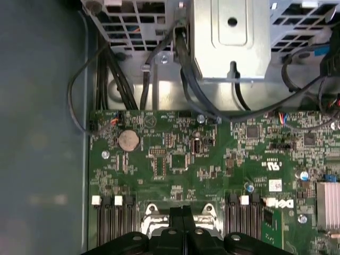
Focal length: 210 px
Is it the case that the spot at (315, 15) is closer to the camera than the spot at (209, 146)? yep
Is the distance from the camera to the spot at (193, 79) smaller than the distance from the camera to the spot at (101, 102)? yep
The spot at (250, 246) to the green motherboard at (175, 159), how far in mm? 119
